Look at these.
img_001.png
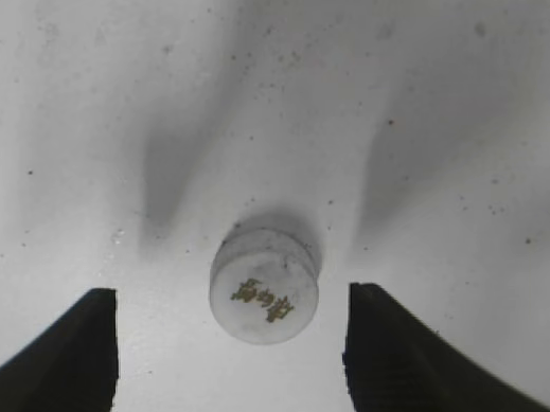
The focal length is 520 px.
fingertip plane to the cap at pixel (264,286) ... 1.1 centimeters.
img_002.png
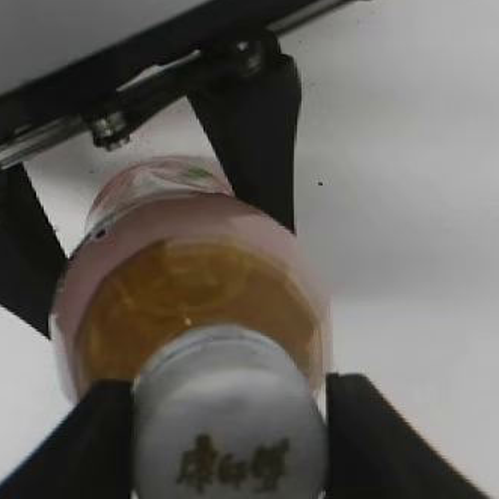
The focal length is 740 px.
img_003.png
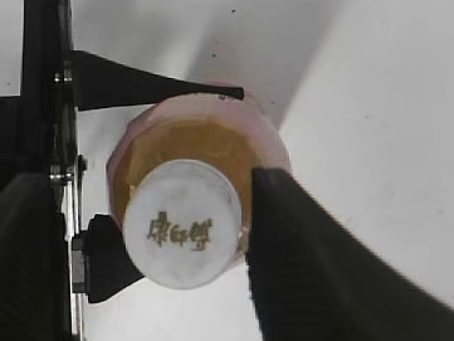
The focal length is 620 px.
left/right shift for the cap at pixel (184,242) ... 0.8 centimeters right.
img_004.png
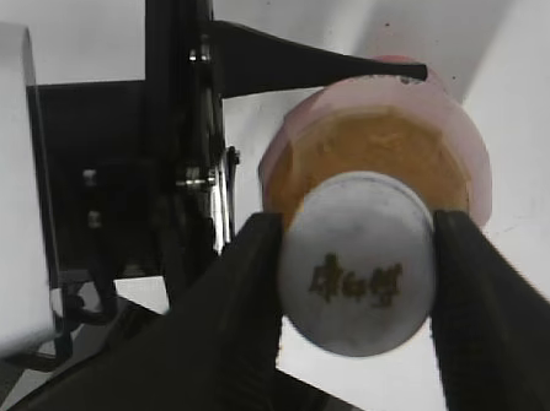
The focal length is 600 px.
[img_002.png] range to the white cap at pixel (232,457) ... 10.1 centimeters.
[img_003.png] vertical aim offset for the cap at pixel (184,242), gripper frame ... 2.1 centimeters down.
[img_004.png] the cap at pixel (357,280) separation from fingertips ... 2.0 centimeters.
